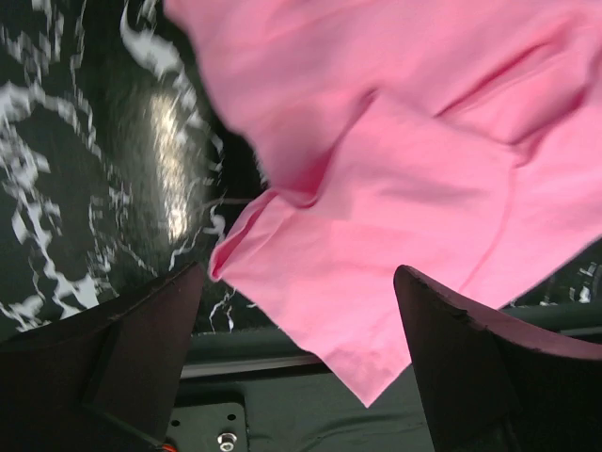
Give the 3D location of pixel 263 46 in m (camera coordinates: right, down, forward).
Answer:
(-0.019, -0.091, 0.181)

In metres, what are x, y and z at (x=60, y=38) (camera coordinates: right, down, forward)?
(-0.120, -0.095, 0.181)

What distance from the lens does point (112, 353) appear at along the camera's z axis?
0.083 metres

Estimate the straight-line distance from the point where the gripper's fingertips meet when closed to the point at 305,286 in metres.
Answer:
0.087

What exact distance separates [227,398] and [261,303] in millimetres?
79

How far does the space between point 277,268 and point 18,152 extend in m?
0.158

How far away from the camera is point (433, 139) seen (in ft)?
0.681

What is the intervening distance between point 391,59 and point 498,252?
0.143m

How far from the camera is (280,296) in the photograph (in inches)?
9.31

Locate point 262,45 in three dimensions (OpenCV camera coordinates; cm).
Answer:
(-2.0, -9.1, 18.1)

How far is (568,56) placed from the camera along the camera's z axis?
20.5 centimetres

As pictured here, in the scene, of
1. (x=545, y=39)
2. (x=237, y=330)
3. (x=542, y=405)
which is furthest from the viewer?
(x=237, y=330)

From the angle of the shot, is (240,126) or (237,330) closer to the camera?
(240,126)

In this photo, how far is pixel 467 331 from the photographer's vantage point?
3.44 inches

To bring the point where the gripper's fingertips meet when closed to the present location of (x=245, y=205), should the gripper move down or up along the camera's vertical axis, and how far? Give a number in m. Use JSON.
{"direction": "up", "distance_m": 0.034}

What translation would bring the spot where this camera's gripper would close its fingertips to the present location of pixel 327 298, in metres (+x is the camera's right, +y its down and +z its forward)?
(0.018, 0.025, 0.090)

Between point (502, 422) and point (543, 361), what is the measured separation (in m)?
0.020

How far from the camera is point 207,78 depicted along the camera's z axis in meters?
0.195

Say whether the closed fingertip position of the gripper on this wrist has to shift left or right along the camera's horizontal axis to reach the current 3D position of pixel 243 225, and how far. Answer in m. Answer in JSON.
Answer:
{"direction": "left", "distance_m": 0.033}

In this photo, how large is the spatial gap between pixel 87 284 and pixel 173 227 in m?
0.067

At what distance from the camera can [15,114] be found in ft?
0.622

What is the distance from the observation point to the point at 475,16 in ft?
0.626

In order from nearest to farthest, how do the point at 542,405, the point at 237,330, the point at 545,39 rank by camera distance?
the point at 542,405
the point at 545,39
the point at 237,330

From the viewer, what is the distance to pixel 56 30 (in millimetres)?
179

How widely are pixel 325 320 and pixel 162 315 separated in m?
0.151

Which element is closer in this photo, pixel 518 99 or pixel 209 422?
pixel 518 99
